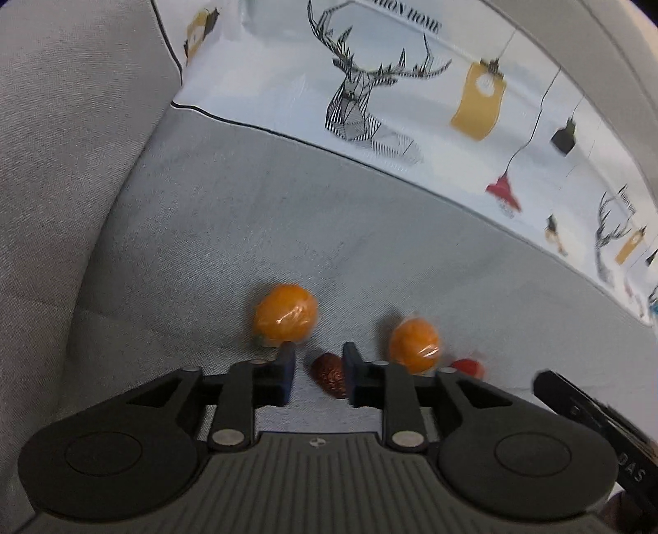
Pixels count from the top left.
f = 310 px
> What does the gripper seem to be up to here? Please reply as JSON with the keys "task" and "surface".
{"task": "reaching toward small items, possibly to pick one up", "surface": "grey fabric"}
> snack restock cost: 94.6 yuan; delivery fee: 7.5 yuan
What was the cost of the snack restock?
The snack restock cost 94.6 yuan.
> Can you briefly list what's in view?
Gripper, small round items, grey fabric, printed cloth
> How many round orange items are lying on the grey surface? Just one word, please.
Two
> Can you tell if the surface at column 459, row 425 is more than 40 mm away from the camera? Return a boolean.
true
> So is the surface at column 272, row 460 further from the camera than 40 mm, would you say? Return a boolean.
true
